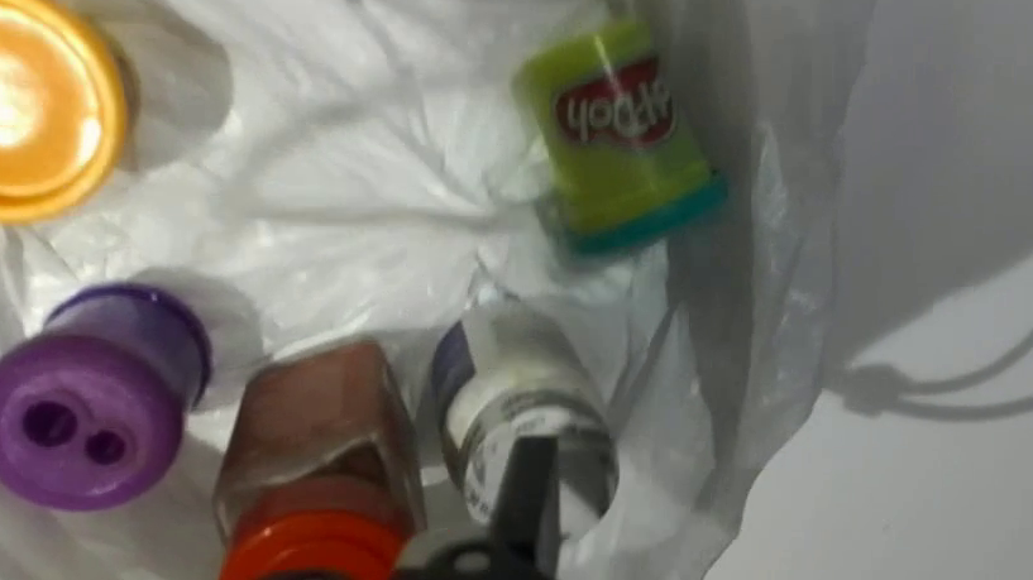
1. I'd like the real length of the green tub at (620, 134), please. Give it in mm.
58 mm.
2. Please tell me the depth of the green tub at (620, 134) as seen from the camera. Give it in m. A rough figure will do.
0.25 m.
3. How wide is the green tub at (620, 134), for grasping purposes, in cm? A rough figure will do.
4 cm.
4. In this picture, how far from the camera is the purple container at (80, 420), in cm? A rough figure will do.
22 cm.
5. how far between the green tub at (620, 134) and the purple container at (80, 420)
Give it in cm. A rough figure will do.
15 cm.
